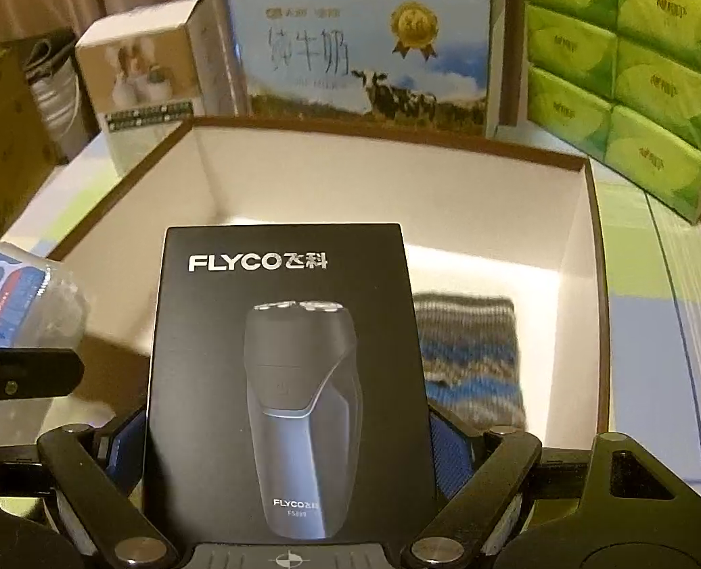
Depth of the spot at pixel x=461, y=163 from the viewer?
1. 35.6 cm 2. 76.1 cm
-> 1
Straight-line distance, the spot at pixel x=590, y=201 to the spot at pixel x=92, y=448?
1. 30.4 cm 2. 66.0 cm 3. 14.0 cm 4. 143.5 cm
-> 1
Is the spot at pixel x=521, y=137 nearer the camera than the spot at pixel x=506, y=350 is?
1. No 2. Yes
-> 1
